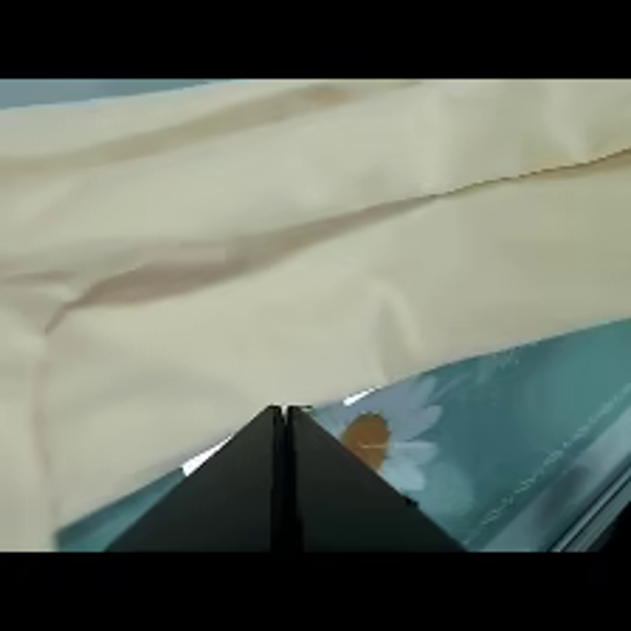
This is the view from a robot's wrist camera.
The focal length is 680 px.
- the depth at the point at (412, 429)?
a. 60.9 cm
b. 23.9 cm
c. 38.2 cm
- c.
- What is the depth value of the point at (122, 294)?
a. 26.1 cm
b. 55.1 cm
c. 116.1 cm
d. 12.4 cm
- a.
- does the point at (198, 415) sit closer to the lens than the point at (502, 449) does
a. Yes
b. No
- a.
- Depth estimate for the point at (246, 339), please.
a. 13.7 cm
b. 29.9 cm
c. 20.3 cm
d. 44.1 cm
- b.
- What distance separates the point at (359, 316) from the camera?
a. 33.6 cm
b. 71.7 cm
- a.
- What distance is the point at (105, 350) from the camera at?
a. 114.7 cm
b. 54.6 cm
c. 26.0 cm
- c.
